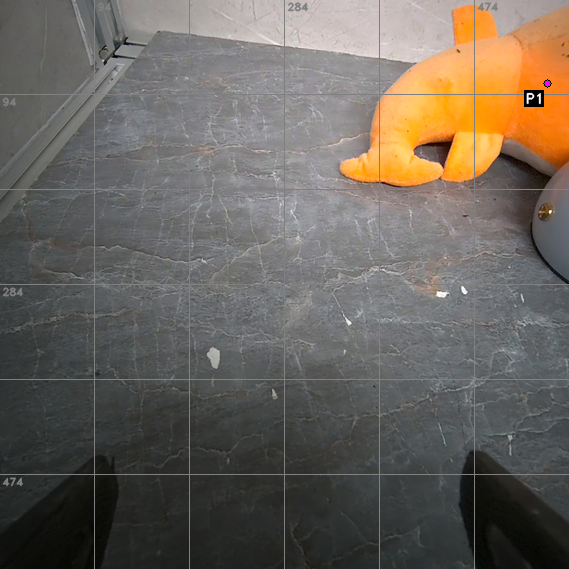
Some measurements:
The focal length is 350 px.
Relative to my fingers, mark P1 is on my right.
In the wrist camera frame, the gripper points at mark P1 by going up.
